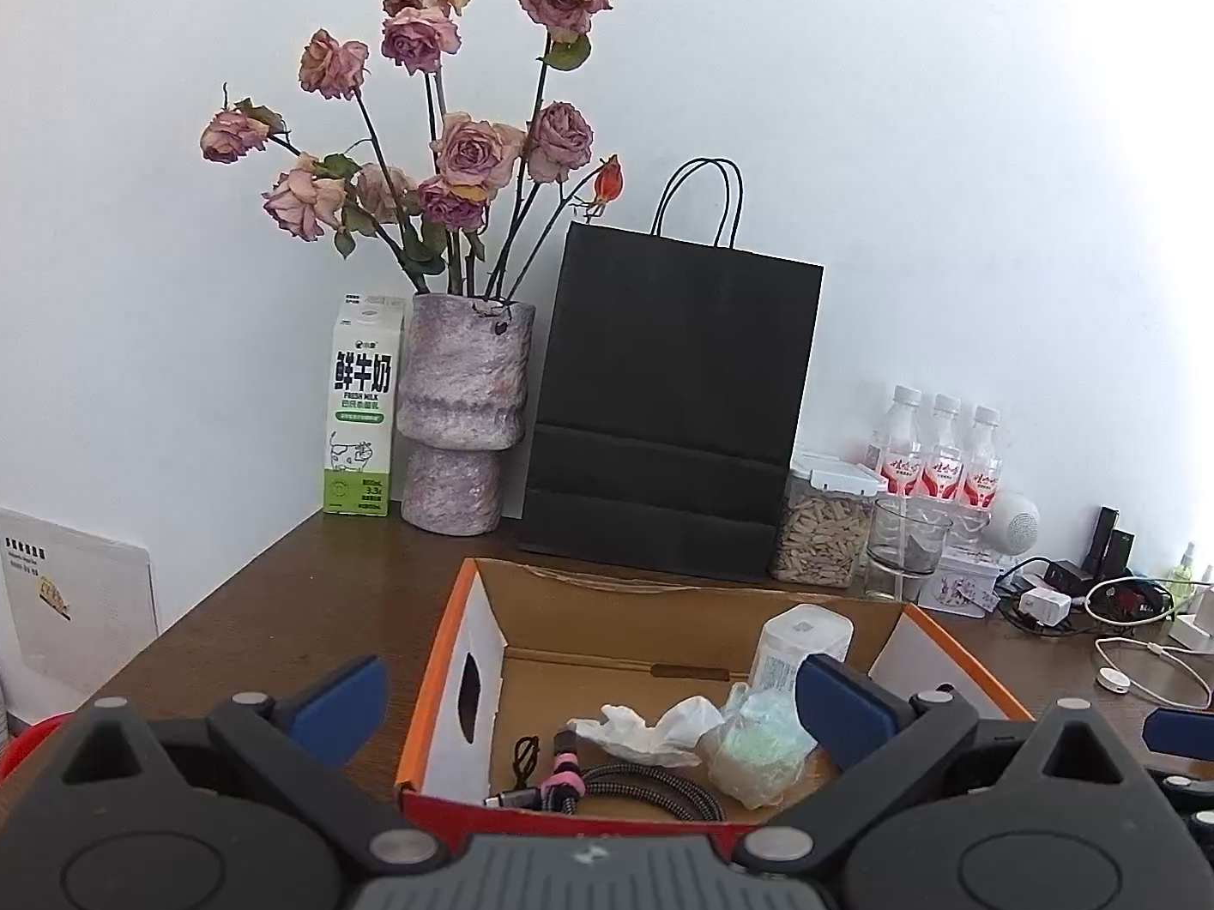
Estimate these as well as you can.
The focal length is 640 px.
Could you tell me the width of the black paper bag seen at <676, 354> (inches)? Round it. 10 inches
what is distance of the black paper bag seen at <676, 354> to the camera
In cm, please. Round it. 59 centimeters
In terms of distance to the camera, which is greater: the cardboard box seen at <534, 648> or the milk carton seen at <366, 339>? the milk carton
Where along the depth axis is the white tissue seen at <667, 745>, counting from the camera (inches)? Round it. 12 inches
